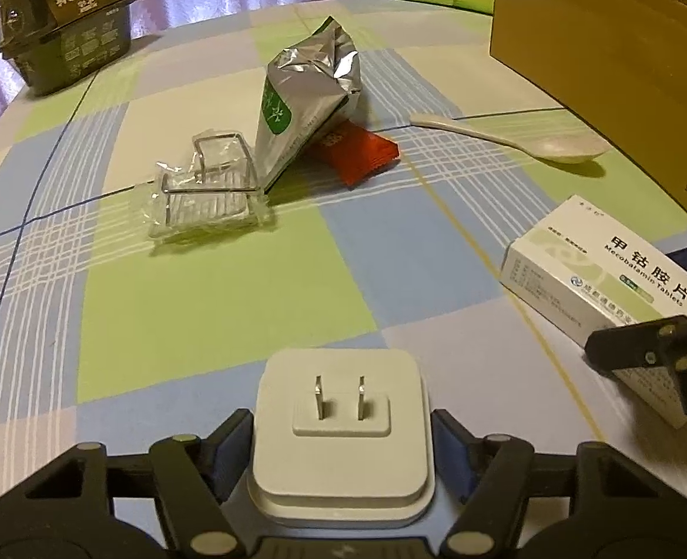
camera to the white charger at <341, 436> distance pls
Options: 27.7 centimetres | 6.0 centimetres | 12.9 centimetres
=> 12.9 centimetres
Checking: how far is the white charger at <341, 436> from the surface at <617, 304>?
Options: 9.5 centimetres | 13.5 centimetres
=> 13.5 centimetres
Which has the larger distance to the camera, the surface at <671, 470> or the surface at <11, 273>?
Options: the surface at <11, 273> | the surface at <671, 470>
=> the surface at <11, 273>
How much farther from the viewer is the surface at <620, 16> than the surface at <284, 459>?
Options: 7.5 centimetres | 11.8 centimetres | 4.7 centimetres | 3.0 centimetres
=> 11.8 centimetres
Does the surface at <617, 304> or the surface at <531, 177> sit farther from the camera?
Options: the surface at <531, 177> | the surface at <617, 304>
=> the surface at <531, 177>
Please tell me the depth of the surface at <142, 90> as seen from the camera.
Options: 130.3 centimetres | 40.3 centimetres | 72.5 centimetres
=> 40.3 centimetres
